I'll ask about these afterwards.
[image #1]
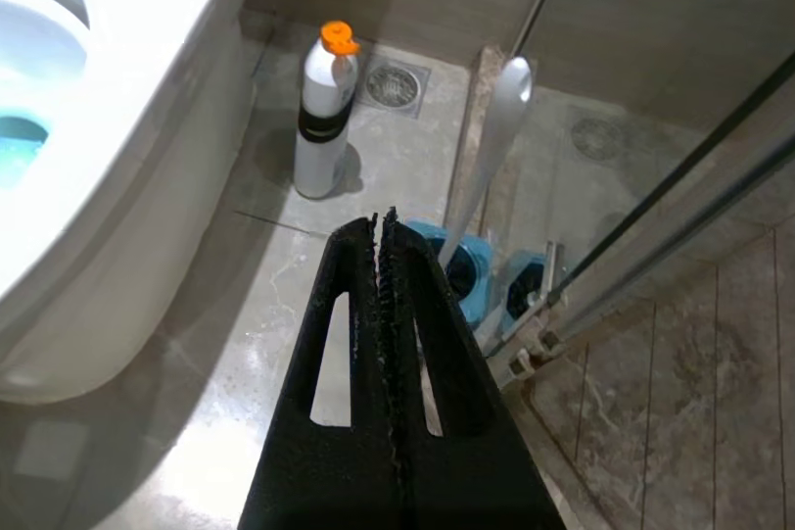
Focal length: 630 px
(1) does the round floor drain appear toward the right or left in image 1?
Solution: Right.
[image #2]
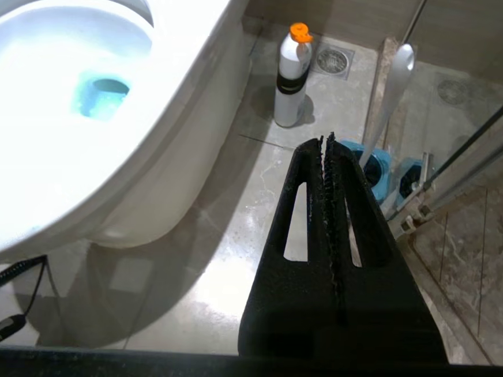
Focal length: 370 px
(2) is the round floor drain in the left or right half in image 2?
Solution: Right.
